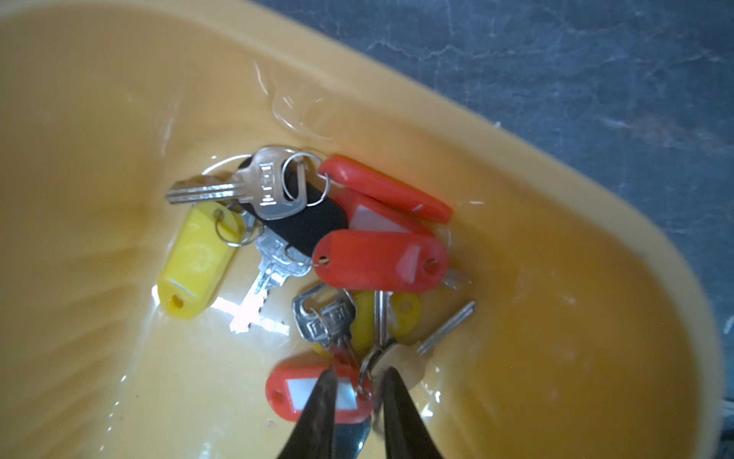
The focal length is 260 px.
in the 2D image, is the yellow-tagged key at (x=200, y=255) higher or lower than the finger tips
Higher
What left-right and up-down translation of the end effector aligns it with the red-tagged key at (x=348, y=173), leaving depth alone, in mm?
5 to the left / 64 up
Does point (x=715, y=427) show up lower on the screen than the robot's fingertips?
Yes
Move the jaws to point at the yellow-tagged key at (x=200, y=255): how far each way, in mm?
62 to the left / 35 up
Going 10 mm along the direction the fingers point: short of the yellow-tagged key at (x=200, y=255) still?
Yes
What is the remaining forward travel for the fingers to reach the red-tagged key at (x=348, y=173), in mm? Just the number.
27
